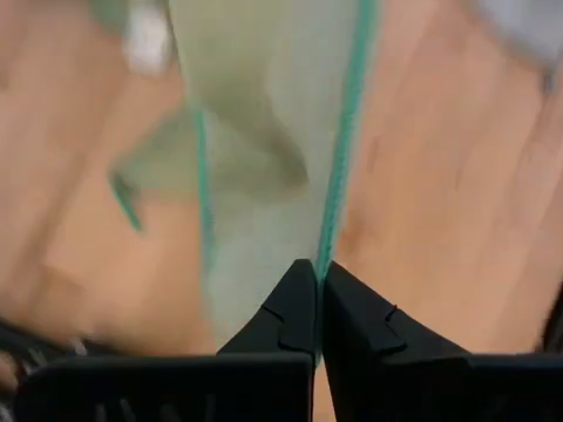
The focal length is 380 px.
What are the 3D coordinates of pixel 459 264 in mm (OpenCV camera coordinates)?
(174, 52, 373)

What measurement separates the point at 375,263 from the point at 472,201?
11.3 centimetres

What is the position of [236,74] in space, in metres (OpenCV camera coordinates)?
(-0.042, -0.126, 0.350)

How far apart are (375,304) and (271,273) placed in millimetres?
285

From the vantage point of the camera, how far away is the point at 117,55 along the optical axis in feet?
1.138

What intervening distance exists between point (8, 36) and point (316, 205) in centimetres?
32.0

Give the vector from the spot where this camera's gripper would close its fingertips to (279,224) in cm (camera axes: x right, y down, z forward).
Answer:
(-1.0, -0.7, 24.8)

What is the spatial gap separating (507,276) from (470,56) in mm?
219

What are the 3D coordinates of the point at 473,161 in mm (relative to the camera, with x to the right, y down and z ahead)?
(187, -49, 373)

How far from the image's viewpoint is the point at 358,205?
1.198ft

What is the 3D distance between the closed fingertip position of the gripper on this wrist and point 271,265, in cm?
25.1

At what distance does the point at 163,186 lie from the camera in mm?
351

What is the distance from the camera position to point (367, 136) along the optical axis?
1.199ft

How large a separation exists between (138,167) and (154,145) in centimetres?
2.4

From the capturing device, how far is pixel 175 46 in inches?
13.78

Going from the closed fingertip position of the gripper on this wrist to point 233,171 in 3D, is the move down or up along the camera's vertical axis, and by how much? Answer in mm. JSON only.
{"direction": "up", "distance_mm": 57}

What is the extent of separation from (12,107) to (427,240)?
0.408 m

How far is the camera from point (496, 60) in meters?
0.373

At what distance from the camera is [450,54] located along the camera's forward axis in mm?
370

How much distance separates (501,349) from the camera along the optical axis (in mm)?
378

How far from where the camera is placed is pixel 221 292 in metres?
0.356

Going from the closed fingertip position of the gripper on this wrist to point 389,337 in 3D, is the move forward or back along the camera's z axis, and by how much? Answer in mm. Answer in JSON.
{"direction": "back", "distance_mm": 46}
